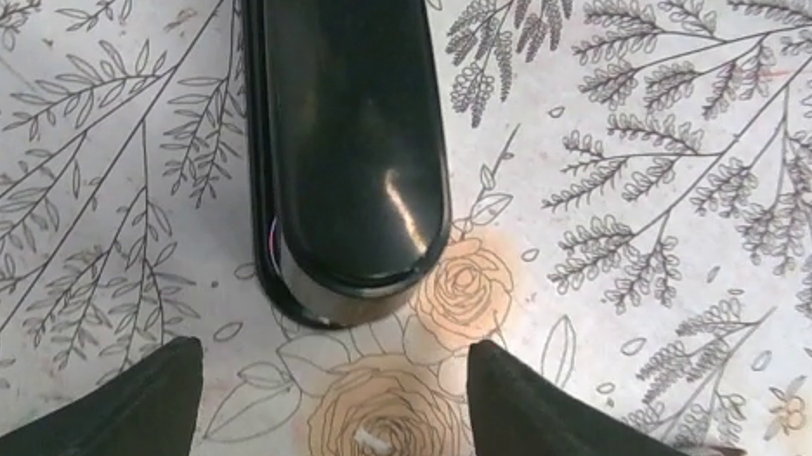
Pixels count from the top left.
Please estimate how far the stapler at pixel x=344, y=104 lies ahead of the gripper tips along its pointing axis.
0.5 cm
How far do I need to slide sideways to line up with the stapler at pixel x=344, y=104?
0.3 cm to the right
